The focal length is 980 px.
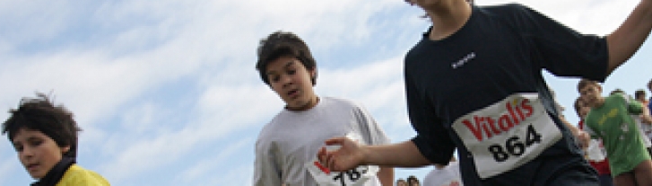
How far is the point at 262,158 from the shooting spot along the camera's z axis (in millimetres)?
5533

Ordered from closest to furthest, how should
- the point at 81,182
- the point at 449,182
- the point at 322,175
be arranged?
the point at 81,182, the point at 322,175, the point at 449,182

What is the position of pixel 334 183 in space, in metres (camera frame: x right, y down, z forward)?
(0.05, 0.48, 5.28)

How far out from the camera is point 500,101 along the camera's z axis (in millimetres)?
3133

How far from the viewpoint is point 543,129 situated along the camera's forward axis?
3091mm

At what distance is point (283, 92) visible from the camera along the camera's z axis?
5.49 meters

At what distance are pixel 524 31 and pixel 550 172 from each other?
0.51 metres

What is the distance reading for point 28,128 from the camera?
4.70 meters

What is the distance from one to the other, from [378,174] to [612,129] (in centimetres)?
444

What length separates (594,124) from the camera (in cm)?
975

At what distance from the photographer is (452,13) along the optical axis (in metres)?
3.33

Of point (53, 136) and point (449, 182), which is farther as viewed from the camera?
point (449, 182)

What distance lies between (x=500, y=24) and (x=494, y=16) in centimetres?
5

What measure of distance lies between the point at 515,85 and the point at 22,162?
2535 millimetres

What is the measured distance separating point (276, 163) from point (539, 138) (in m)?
2.66

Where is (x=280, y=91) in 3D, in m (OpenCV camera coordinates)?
(-0.25, -0.01, 5.52)

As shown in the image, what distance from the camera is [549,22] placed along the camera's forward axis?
3.26 metres

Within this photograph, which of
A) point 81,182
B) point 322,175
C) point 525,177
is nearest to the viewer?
point 525,177

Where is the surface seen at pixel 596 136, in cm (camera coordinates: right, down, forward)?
(272, 44, 969)

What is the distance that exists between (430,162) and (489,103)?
1.61 ft

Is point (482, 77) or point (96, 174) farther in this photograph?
point (96, 174)

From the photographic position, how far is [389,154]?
3.59m

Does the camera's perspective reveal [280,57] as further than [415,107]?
Yes
